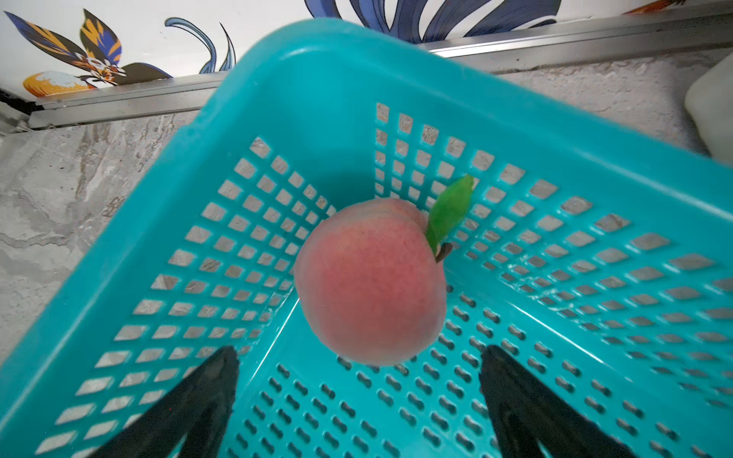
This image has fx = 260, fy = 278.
the surface at (82, 274) depth from viewpoint (cm) = 8.7
the surface at (475, 178)–the surface at (131, 184) distance (cm) = 28.0
more remote of the surface at (131, 184) and the surface at (487, 270) = surface at (131, 184)
nearer the camera, the surface at (592, 334) or the surface at (283, 96) = surface at (283, 96)
viewer distance to the surface at (589, 123) (cm) = 7.3
